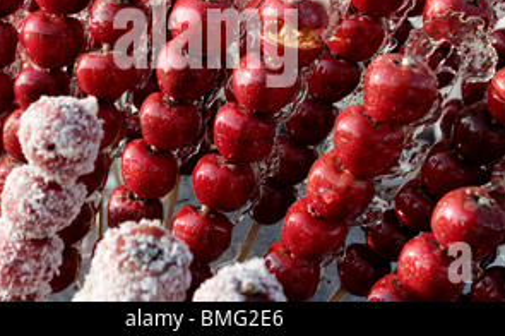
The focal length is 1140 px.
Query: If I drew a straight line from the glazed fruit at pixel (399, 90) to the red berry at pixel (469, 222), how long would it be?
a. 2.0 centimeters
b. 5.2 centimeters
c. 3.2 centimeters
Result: b
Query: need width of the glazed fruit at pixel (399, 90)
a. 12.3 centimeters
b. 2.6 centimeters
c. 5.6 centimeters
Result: b
